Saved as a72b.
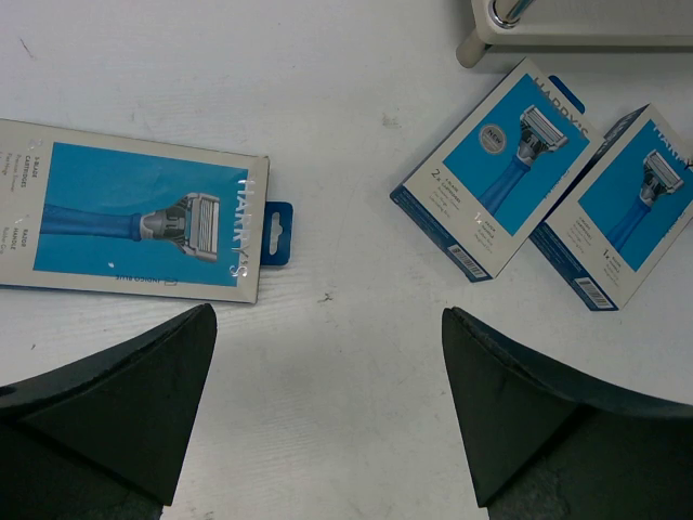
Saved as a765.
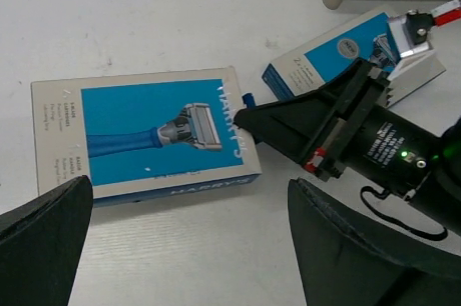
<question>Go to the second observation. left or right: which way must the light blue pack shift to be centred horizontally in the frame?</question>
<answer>right</answer>
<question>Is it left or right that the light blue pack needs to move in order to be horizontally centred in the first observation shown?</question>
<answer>left</answer>
